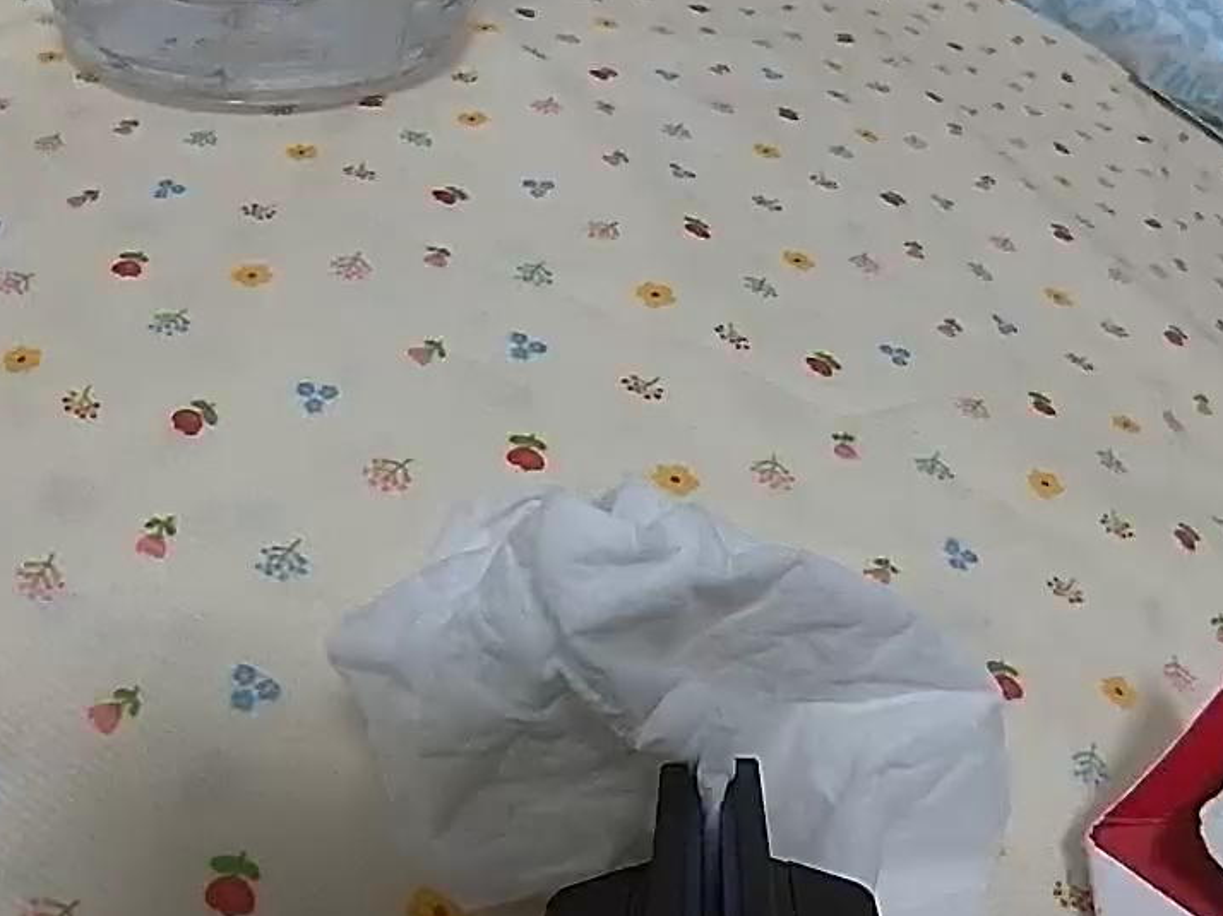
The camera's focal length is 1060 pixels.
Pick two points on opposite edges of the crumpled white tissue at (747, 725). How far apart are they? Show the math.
Real size ≈ 9.4 cm
Edges: (330, 654), (1005, 770)
Size in pixels = √((1005 − 330)² + (770 − 654)²) = 685 px
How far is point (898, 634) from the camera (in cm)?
13.9
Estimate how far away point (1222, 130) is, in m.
0.457
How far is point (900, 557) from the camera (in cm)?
18.6
